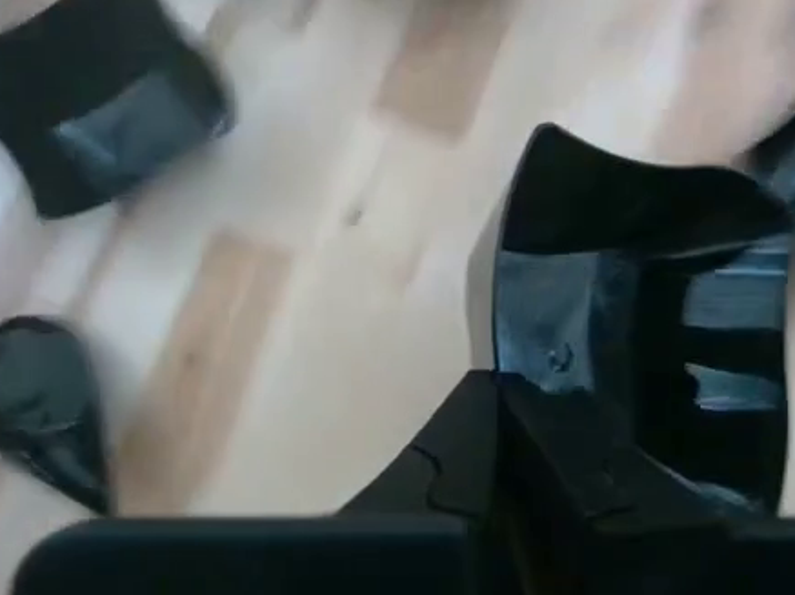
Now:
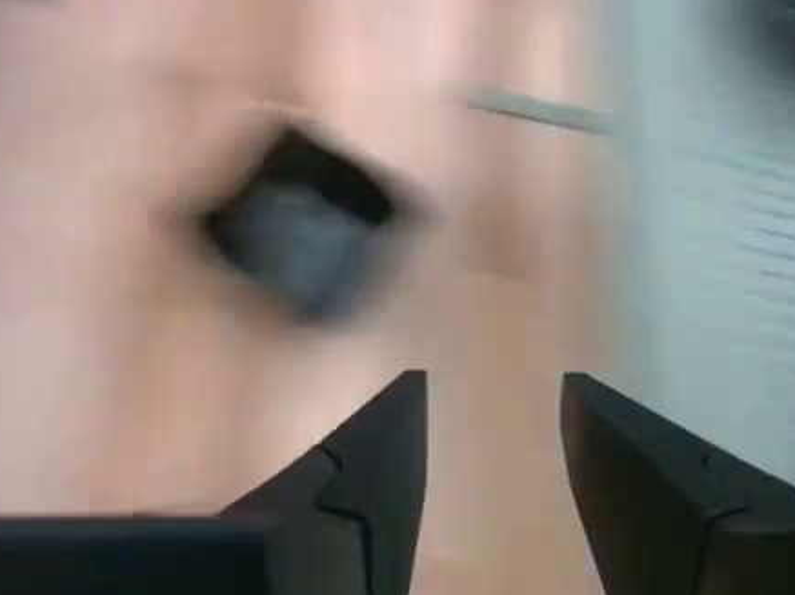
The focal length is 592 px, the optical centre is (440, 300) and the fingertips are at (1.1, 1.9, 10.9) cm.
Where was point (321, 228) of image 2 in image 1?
out of view
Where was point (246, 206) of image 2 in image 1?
[783, 151]
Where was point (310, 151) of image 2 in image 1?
out of view
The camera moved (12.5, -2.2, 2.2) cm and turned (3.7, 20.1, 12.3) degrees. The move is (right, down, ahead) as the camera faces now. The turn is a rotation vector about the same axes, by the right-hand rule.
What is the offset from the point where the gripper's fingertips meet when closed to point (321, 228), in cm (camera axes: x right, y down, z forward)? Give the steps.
In image 1: out of view, so can't triangulate
Estimated depth ~ 30.8 cm
Right of the camera = (x - centre x) * depth / focal length = (321 - 440) * 30.8 / 592 = -6.2 cm
Down from the camera = (y - centre y) * depth / focal length = (228 - 300) * 30.8 / 592 = -3.7 cm
Offset = (right, down, depth) - fingertips = (-6.2, -3.7, 30.8) - (1.1, 1.9, 10.9) = (-7.3, -5.6, 19.9) cm
Would the fingertips close on that exact spot? no
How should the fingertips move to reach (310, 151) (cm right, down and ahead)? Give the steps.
In image 1: out of view, so can't triangulate
Estimated depth ~ 32.0 cm
Right of the camera = (x - centre x) * depth / focal length = (310 - 440) * 32.0 / 592 = -7.0 cm
Down from the camera = (y - centre y) * depth / focal length = (151 - 300) * 32.0 / 592 = -8.1 cm
Offset = (right, down, depth) - fingertips = (-7.0, -8.1, 32.0) - (1.1, 1.9, 10.9) = (-8.1, -10.0, 21.1) cm
Would the fingertips close on that exact spot? no
